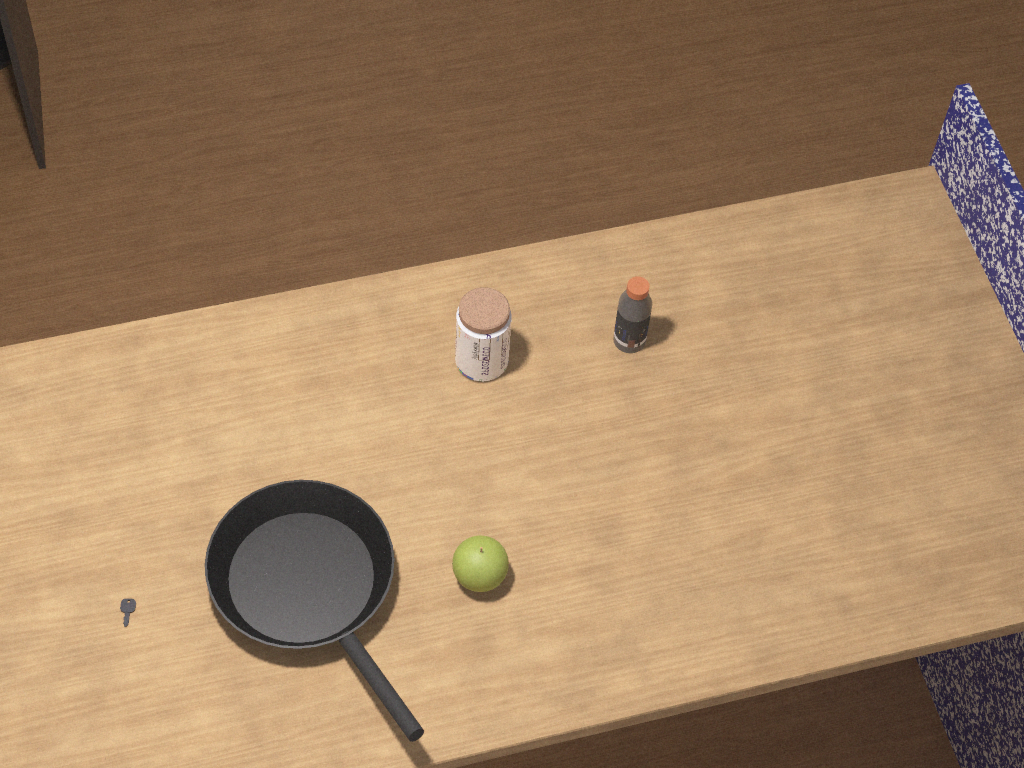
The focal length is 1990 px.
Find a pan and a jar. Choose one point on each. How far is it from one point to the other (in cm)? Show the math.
Pan: pixel (306, 574), depth ≈ 255.7 cm
Jar: pixel (483, 334), depth ≈ 263.3 cm
Difference across the image ≈ 38.5 cm
Depth difference = 263.3 − 255.7 = 7.6 cm
Distance = √(difference across the image² + depth difference²) = √(38.5² + 7.6²) = 39.2 cm
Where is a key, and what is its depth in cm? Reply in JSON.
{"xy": [127, 609], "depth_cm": 252.2}
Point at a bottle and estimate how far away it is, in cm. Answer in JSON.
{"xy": [633, 316], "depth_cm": 268.8}
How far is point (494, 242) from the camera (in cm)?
391.7
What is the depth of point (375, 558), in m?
2.56
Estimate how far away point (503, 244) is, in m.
3.92
